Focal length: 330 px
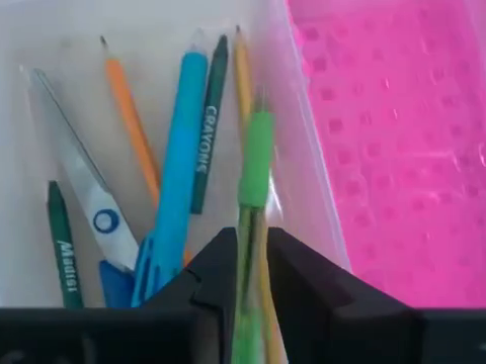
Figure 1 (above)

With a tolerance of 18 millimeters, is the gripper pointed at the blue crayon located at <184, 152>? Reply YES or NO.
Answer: NO.
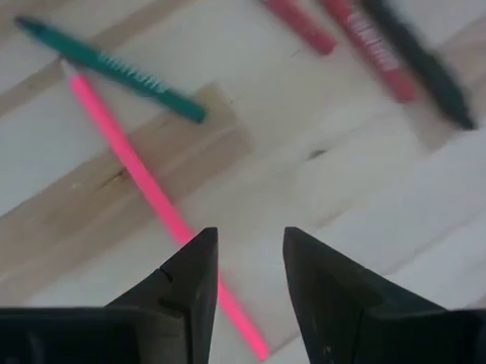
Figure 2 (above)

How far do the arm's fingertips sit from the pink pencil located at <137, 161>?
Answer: 70 millimeters.
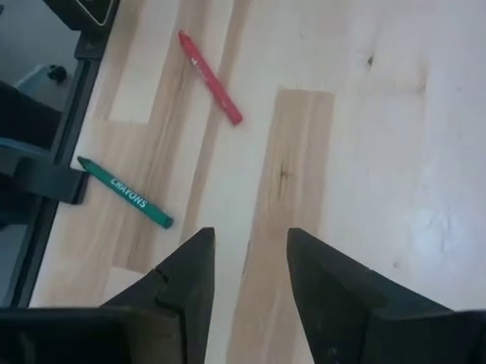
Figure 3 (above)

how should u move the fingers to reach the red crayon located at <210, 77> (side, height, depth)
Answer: Left by 18 millimeters, up by 45 millimeters and forward by 146 millimeters.
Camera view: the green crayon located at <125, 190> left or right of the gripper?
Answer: Left.
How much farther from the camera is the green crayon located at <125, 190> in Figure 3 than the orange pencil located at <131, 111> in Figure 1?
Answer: 67 millimeters.
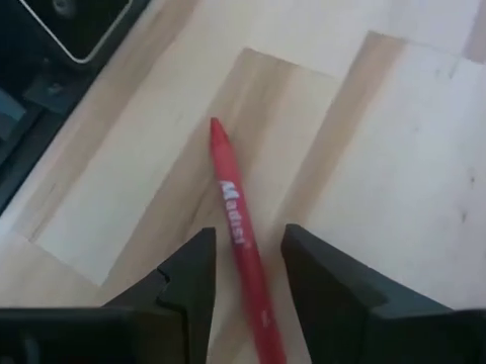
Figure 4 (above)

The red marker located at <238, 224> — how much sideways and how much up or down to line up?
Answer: Left by 4 millimeters and up by 5 millimeters.
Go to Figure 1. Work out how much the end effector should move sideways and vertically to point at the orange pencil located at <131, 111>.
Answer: Left by 52 millimeters and up by 33 millimeters.
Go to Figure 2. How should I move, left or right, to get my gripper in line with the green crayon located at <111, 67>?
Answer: Left.
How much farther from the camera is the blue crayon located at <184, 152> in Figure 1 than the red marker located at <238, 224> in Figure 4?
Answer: 34 millimeters.
